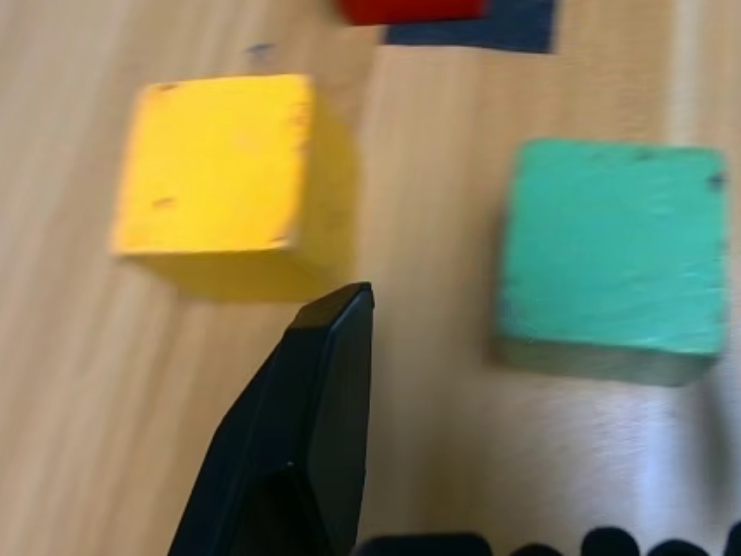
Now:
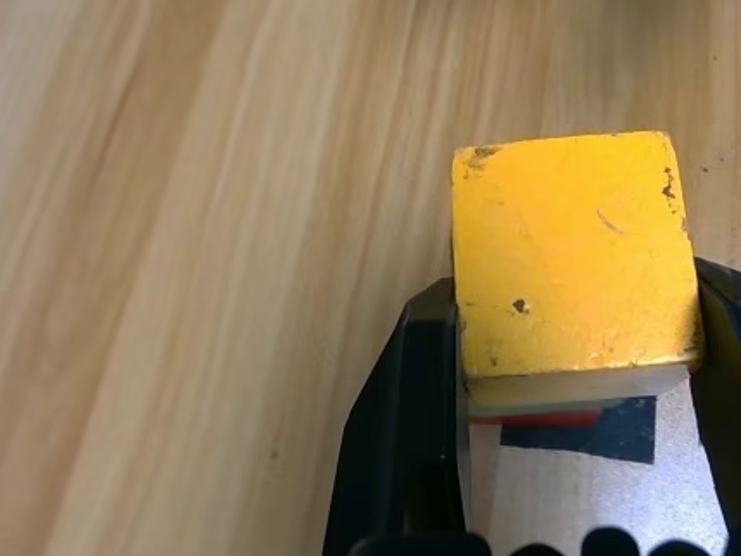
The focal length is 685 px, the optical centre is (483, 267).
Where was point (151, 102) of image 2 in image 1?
out of view
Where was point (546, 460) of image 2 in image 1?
[438, 50]
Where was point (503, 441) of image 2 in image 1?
[390, 33]
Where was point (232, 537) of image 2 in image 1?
[85, 137]
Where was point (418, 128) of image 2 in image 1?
out of view
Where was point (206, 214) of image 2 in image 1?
out of view
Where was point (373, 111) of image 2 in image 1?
out of view
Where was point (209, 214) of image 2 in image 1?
out of view
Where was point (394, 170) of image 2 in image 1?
out of view
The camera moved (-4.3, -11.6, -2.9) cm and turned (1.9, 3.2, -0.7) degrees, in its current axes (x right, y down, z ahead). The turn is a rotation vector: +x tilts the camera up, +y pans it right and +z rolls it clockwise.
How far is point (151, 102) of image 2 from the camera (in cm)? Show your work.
Match in image 1: out of view, so can't triangulate
Depth by eye ≈ 27.0 cm
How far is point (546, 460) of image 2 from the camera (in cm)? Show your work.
Match in image 1: (438, 50)
Lens distortion: small
With the camera's turn undone = (438, 50) rotated by (-1.9, -3.2, 0.7) degrees = (403, 73)
Disparity in y = 73 - 460 = -387 px
Pixels from centre = 73 - 267 = -194 px
Depth = (focal length · move down - pixels from centre · move ahead) / disparity = (685 · (-11.6) - (-194) · (-2.9)) / (-387) = (-7946 - 562.6) / (-387) = -8508.6 / (-387) = 22.0 cm
